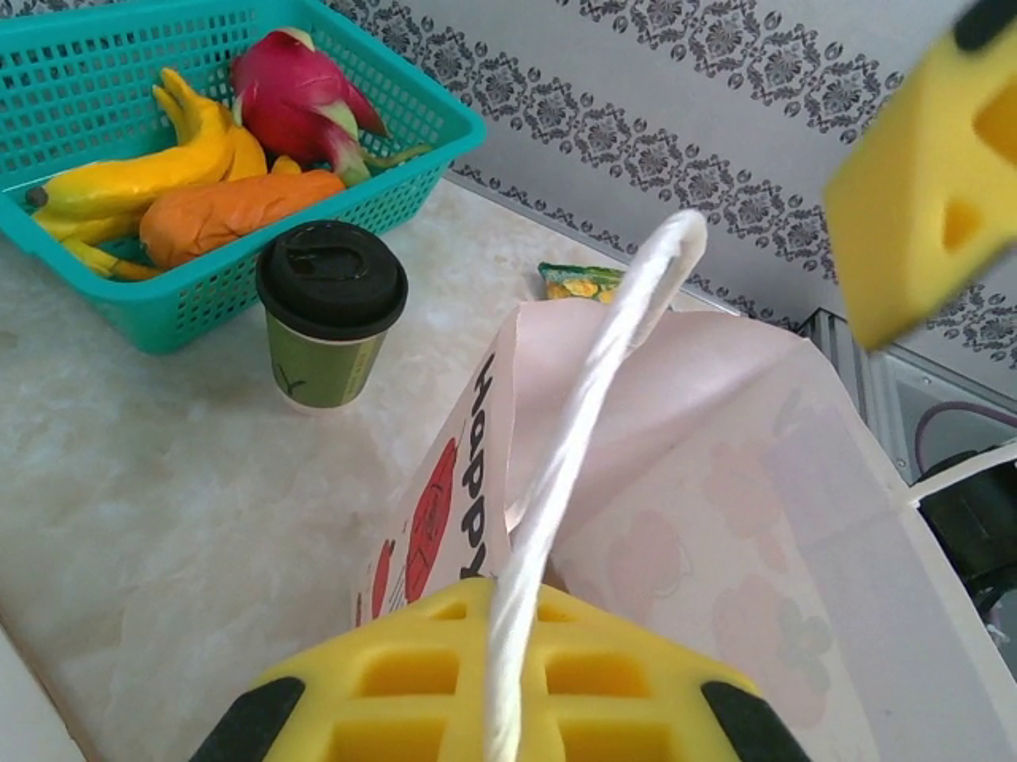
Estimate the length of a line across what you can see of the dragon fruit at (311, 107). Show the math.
Physical size ≈ 9.3 cm
Edge pixels: (264, 148), (346, 77)
Size in the image = √((346 − 264)² + (148 − 77)²) = 108 px
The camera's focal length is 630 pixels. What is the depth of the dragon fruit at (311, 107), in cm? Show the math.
Depth = focal length × physical size ÷ size in the image = 630 × 9.3 ÷ 108 = 54.2 cm
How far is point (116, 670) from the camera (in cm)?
31.9
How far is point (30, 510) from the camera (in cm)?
35.0
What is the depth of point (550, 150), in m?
0.681
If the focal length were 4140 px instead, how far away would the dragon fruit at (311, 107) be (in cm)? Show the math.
Depth = focal length × physical size ÷ size in the image = 4140 × 9.3 ÷ 108 = 356.5 cm
